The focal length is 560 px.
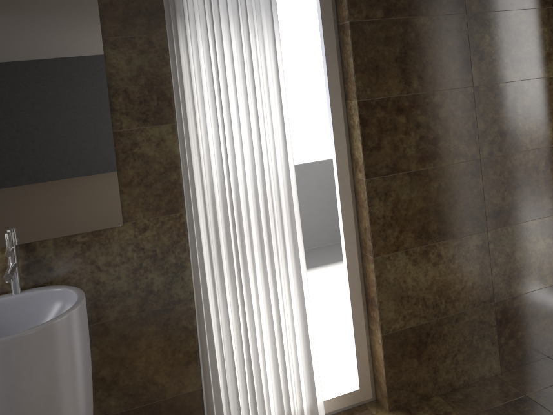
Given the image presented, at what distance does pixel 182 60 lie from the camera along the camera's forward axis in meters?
2.16

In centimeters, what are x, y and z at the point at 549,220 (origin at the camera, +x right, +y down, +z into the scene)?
(141, 7, 291)

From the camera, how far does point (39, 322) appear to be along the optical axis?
2110 mm

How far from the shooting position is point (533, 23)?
2689 millimetres

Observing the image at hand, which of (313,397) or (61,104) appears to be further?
(313,397)

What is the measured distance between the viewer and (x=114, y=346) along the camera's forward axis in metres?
2.30

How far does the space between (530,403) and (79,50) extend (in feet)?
8.07

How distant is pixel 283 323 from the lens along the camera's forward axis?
2.48m

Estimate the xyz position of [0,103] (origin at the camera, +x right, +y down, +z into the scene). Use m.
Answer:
(-0.99, -0.37, 1.99)

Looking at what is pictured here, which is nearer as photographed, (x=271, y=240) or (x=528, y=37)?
(x=271, y=240)

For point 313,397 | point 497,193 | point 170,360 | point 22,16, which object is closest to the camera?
point 22,16

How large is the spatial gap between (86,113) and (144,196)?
388mm

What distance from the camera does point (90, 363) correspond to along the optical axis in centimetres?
203

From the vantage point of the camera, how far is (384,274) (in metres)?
2.64

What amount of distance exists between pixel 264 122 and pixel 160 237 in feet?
2.01

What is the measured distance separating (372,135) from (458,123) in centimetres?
47

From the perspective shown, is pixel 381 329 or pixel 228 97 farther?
pixel 381 329

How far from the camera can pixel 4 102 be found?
200 centimetres

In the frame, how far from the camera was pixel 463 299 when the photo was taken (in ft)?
9.20

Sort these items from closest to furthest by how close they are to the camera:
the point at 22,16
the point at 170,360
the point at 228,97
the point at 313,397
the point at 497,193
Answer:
the point at 22,16 < the point at 228,97 < the point at 170,360 < the point at 313,397 < the point at 497,193

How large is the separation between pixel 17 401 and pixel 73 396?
18 centimetres

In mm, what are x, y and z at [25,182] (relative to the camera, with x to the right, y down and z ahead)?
(-909, -95, 2073)

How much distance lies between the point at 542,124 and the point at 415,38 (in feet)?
2.84
